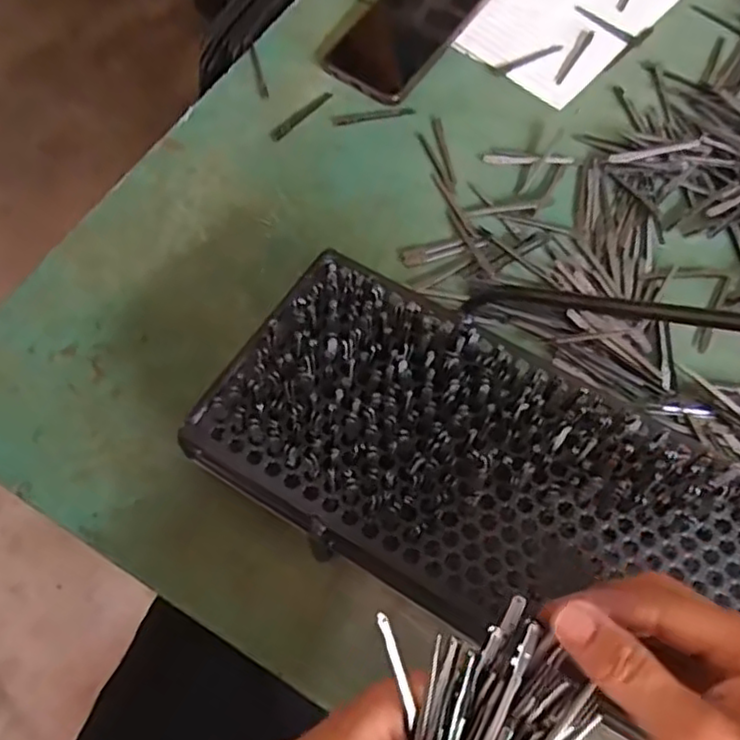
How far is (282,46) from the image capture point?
0.570 m

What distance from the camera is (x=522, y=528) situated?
1.096ft

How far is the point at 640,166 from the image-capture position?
512 mm

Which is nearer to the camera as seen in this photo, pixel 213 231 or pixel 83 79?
pixel 213 231

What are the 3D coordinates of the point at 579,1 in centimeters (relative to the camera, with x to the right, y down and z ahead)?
(18.4, -32.4, 59.3)

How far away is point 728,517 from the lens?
1.113 feet

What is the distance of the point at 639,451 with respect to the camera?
34.4 cm

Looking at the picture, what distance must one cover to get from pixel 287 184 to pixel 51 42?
1.205 meters

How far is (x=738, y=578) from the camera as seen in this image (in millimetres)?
327

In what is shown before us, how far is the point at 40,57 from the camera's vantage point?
1.394 meters

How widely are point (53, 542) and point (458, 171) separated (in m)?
0.815

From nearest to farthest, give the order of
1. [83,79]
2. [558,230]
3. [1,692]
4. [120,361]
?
[120,361] < [558,230] < [1,692] < [83,79]

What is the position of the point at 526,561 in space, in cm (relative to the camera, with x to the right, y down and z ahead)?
(7.6, 9.3, 32.7)

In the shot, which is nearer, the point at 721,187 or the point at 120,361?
the point at 120,361

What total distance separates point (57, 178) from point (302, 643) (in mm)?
1241

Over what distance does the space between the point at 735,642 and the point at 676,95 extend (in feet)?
1.526

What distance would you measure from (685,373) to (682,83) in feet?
0.886

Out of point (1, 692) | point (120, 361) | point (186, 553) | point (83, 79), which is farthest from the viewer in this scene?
point (83, 79)

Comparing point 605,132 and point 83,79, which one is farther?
point 83,79

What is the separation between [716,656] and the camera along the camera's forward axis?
23.8cm

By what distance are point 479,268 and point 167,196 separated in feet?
0.784

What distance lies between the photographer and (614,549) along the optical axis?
33.0cm

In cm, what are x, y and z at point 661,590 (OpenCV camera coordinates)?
(11.3, 8.5, 26.1)
